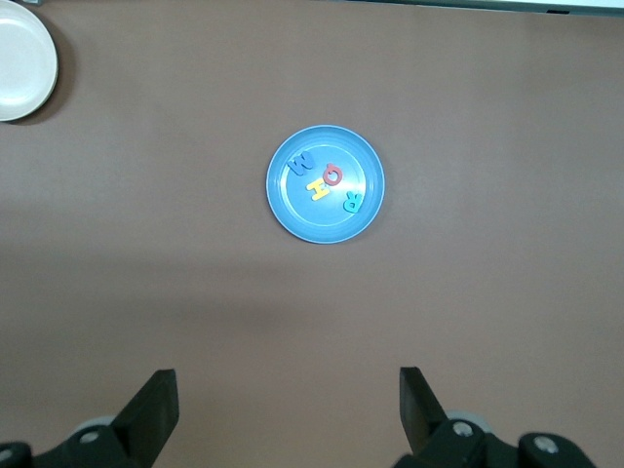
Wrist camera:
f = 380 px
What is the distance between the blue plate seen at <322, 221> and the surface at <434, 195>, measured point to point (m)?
Best guess: 0.200 metres.
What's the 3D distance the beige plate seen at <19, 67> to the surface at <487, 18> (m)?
roughly 0.813 metres
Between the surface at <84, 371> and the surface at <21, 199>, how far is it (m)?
Just about 0.330 metres.
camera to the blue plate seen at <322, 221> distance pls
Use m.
I'd say 0.655 metres.
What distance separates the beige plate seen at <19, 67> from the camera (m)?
About 0.650 metres from the camera.
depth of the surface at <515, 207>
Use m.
That's 0.653 metres.
